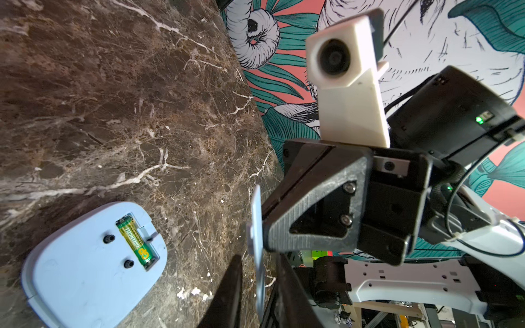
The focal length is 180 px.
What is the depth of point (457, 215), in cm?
18.8
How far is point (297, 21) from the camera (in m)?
0.562
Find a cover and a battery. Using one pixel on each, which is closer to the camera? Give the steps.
Cover: at (257, 227), depth ≈ 8.4 cm
Battery: at (136, 241), depth ≈ 18.7 cm
Compare the depths: 8.4 < 18.7
Closer to the camera: cover
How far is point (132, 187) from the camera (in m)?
0.233
